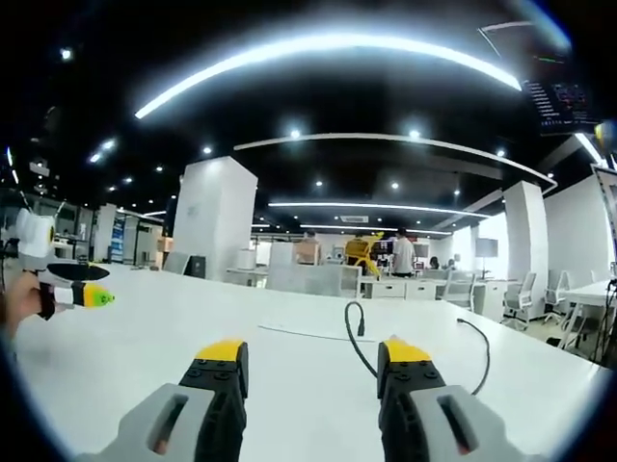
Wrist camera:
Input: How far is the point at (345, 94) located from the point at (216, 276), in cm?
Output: 298.7 centimeters
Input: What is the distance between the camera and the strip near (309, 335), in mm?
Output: 448 millimeters
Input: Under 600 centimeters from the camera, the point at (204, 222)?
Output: yes
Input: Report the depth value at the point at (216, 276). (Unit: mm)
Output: 2742 millimeters
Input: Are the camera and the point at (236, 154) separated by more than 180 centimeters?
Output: yes
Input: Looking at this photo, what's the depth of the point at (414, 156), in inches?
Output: 111.8 inches
